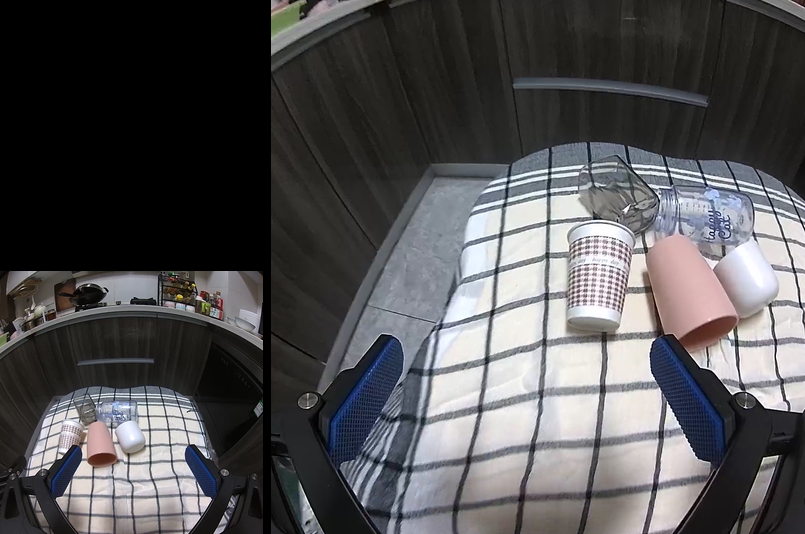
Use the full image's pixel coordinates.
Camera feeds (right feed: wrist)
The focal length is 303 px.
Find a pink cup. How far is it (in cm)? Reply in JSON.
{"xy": [690, 292], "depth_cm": 24.0}
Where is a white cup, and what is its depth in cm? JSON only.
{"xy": [748, 278], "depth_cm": 24.8}
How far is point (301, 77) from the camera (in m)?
0.468
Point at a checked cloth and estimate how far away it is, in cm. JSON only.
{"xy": [530, 434], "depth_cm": 23.8}
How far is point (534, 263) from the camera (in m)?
0.350
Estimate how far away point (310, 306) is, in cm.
62.6
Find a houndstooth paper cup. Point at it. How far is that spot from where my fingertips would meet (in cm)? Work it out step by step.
Where the fingertips would meet: pixel (525, 330), depth ≈ 13.1 cm
Houndstooth paper cup: pixel (597, 275), depth ≈ 26.8 cm
Ahead = object depth - fingertip depth = 26.8 - 13.1 = 13.7 cm
Right of the fingertips ≈ 6.5 cm
Down from the fingertips ≈ -1.3 cm
Distance = √(ahead² + right² + down²) = √(13.7² + 6.5² + (-1.3)²) = 15.2 cm
